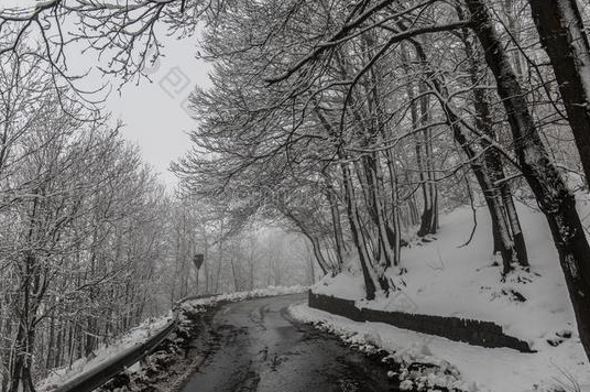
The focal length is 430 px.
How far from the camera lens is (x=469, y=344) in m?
8.80

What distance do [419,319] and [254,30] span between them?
8.46 meters

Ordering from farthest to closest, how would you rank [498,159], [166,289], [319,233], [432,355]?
[166,289] > [319,233] > [498,159] > [432,355]

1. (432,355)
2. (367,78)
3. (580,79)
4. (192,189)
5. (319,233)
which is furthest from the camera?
(319,233)

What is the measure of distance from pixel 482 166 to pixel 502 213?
1.42 meters

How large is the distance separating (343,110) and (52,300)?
12.3 meters

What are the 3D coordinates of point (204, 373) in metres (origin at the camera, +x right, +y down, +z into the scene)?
(-1.72, 3.35, 8.07)

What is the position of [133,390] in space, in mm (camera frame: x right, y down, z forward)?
(-2462, 2963, 6503)

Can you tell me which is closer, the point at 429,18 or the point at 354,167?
the point at 429,18

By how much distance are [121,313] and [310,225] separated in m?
12.2

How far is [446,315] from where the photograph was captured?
9.72 metres

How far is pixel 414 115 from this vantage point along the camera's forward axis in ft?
49.0

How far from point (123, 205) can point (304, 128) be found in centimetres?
1090

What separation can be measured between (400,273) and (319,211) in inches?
389

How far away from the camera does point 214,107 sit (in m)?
13.3

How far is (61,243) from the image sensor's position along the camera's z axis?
1277cm

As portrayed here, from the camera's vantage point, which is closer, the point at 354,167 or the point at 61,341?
the point at 354,167

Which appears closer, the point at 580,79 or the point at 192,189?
the point at 580,79

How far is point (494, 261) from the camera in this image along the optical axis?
33.8 ft

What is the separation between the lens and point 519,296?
8.58 metres

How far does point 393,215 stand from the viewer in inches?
575

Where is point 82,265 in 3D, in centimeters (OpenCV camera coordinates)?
(-852, 279, 1693)

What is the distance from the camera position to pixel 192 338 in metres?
12.4
